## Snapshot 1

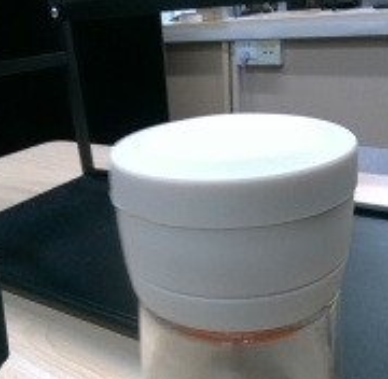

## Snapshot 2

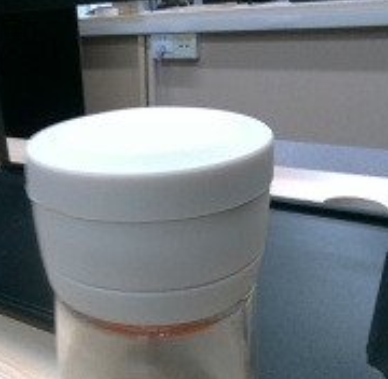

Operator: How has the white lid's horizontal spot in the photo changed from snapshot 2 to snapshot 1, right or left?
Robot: right
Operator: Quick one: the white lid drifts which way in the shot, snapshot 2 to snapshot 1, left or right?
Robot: right
